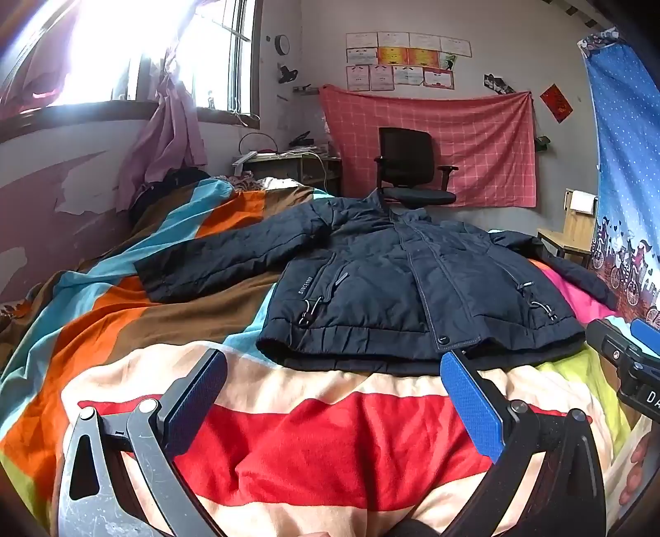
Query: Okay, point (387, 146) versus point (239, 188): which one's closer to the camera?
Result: Of point (387, 146) and point (239, 188), nearest the camera position is point (239, 188).
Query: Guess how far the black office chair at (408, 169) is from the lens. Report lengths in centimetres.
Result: Relative to the camera, the black office chair at (408, 169) sits at a depth of 175.9 centimeters.
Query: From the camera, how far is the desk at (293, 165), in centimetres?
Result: The z-distance from the camera to the desk at (293, 165) is 110.5 centimeters.
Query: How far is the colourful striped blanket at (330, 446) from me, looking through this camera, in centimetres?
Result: The colourful striped blanket at (330, 446) has a depth from the camera of 16.7 centimeters.
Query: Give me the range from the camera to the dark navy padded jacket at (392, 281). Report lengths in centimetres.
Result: The estimated depth of the dark navy padded jacket at (392, 281) from the camera is 36.1 centimeters.
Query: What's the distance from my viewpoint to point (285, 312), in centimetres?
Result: Seen from the camera, point (285, 312) lies at a depth of 30.9 centimeters.
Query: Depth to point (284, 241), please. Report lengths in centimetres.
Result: Relative to the camera, point (284, 241) sits at a depth of 53.2 centimeters.
